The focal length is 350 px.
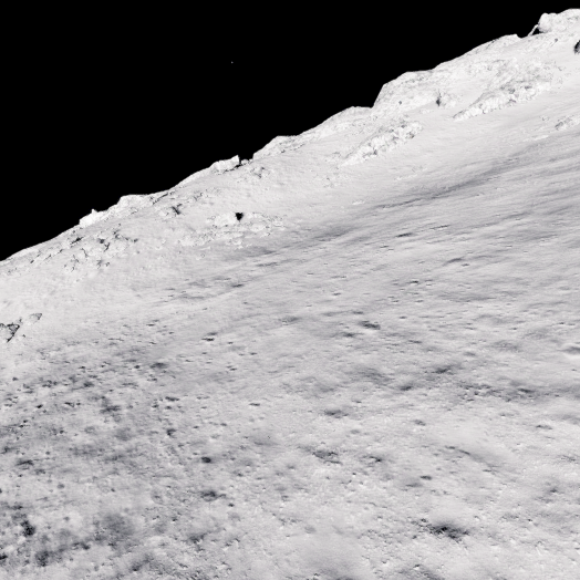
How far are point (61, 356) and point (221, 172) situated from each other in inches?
1529

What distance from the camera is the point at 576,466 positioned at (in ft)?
24.9

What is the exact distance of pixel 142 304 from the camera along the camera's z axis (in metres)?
26.8

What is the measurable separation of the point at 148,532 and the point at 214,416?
3.78 m

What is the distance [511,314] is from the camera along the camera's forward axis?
1244 cm

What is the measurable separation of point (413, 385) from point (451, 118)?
155ft

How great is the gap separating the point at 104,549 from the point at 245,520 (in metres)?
3.61

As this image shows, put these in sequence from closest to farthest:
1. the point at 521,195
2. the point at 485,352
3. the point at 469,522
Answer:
the point at 469,522
the point at 485,352
the point at 521,195

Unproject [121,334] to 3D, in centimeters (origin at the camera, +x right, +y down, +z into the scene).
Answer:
(-1066, 280, 2258)

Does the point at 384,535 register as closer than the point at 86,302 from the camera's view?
Yes

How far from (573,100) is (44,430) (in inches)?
2158

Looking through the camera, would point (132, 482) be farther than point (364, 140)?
No

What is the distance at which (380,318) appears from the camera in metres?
14.7

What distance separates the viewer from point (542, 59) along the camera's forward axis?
48.7 meters

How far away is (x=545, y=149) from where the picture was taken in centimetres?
3067

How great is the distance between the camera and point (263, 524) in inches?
331

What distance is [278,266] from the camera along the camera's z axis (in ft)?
82.2

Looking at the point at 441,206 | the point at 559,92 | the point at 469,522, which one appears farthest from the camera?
the point at 559,92

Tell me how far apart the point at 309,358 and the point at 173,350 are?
7743 mm

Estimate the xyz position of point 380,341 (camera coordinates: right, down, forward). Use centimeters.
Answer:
(340, 192, 1335)

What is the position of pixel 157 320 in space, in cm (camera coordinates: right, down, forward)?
(-842, 191, 2273)

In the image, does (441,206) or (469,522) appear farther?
(441,206)

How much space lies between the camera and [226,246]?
1302 inches
